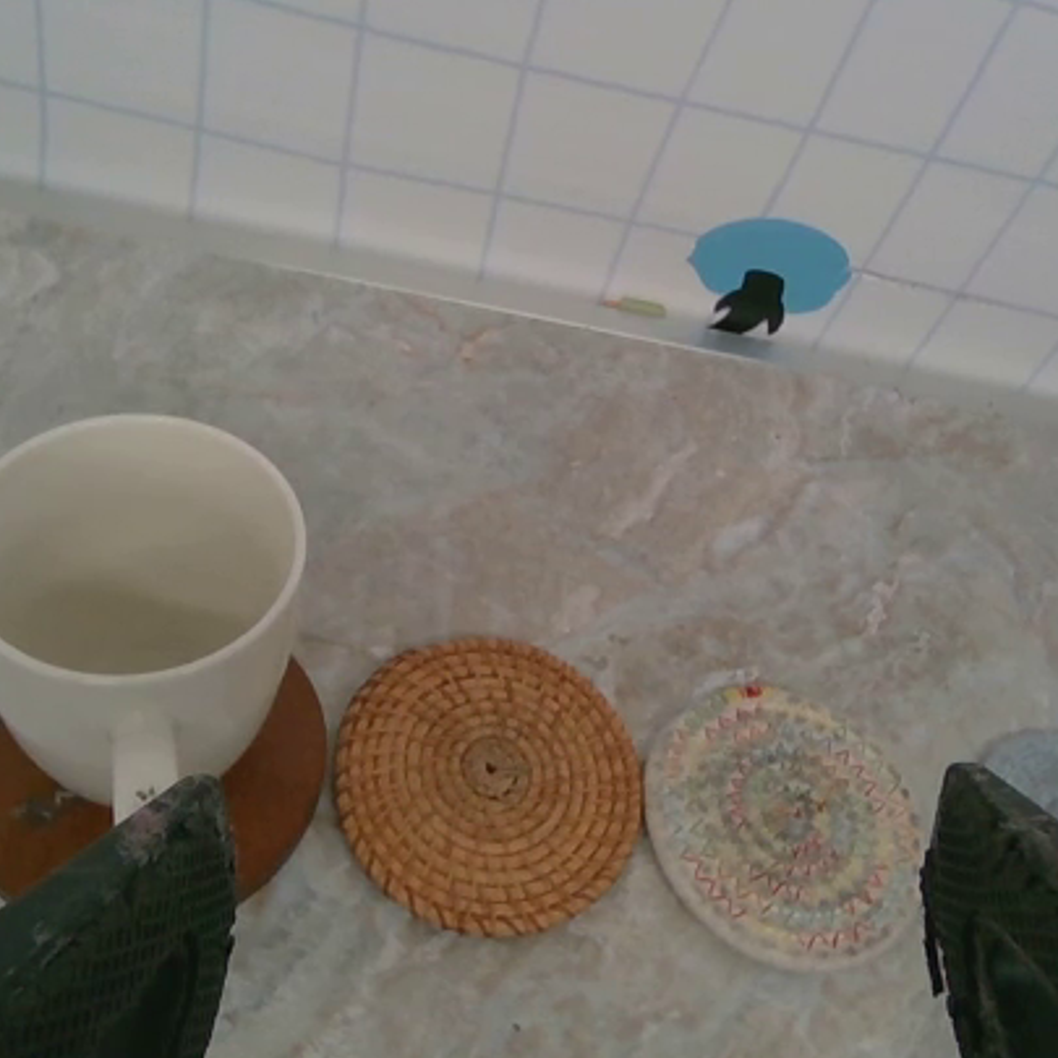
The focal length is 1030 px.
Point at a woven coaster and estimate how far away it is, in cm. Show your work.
Pixel: (484, 787)
Edge pixels: (335, 787), (638, 787)
Size in the image = 638 - 335 = 303 px
Real size ~ 10.5 cm
Depth = focal length * real size / size in the image = 1030 * 10.5 / 303 = 35.7 cm
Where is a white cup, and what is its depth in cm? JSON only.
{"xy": [126, 557], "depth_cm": 29.5}
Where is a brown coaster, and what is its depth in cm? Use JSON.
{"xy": [22, 818], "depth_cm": 29.6}
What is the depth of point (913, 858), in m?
0.37
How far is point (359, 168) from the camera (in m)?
0.52
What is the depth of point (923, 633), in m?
0.45
